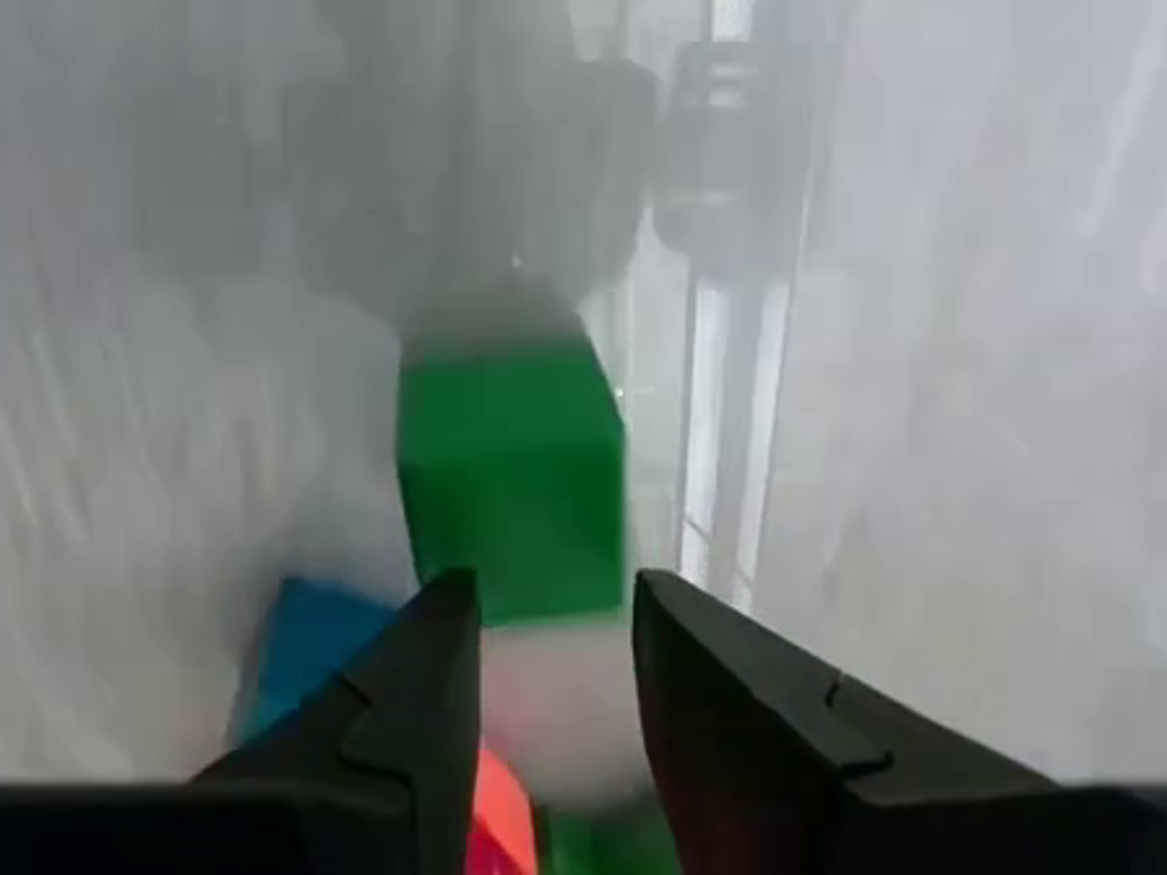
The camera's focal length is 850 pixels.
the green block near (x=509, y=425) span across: 28 mm
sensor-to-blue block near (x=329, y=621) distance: 145 mm
